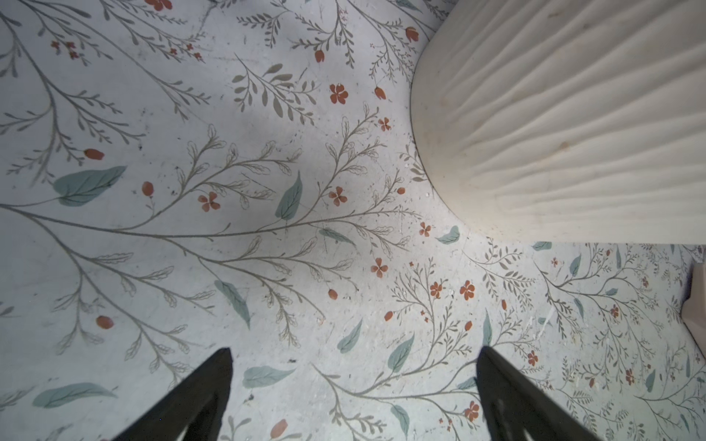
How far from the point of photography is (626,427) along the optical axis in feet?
0.960

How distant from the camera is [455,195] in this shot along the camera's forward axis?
20.9 centimetres

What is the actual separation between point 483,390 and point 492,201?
0.128 metres

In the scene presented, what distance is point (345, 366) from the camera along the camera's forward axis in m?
0.180

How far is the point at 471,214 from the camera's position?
21.2 cm

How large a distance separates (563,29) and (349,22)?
0.169 meters

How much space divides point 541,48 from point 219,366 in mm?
177

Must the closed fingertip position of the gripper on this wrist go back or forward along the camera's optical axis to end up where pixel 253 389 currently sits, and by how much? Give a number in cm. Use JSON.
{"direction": "forward", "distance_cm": 6.3}

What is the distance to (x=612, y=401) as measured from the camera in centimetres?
28.9

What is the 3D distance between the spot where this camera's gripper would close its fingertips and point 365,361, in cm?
10.4

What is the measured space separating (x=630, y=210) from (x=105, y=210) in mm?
274

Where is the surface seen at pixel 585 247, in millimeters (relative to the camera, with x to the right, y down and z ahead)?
(282, 30, 301)

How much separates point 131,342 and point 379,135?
211 millimetres

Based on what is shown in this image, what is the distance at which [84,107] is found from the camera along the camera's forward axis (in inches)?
5.56

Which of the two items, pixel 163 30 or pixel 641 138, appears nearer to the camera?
pixel 641 138

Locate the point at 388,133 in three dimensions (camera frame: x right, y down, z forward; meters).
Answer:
(0.031, -0.071, 0.216)

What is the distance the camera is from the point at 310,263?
7.04 inches

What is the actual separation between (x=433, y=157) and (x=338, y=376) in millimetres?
174

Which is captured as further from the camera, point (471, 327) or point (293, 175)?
point (471, 327)

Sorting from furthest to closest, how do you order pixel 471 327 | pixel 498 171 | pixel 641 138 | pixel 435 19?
pixel 435 19
pixel 471 327
pixel 498 171
pixel 641 138

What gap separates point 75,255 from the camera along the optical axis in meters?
0.133

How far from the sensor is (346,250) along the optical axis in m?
0.190

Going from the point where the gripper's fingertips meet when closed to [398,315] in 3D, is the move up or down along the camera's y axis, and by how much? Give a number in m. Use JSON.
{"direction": "down", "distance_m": 0.021}

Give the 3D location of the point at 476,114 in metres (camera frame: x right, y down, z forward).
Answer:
(0.076, -0.062, 0.153)

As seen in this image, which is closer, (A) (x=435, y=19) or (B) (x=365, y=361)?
(B) (x=365, y=361)

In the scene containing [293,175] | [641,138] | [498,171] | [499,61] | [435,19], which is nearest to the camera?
[641,138]

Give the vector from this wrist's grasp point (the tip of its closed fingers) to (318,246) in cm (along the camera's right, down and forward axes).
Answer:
(-2.4, -3.3, 8.8)
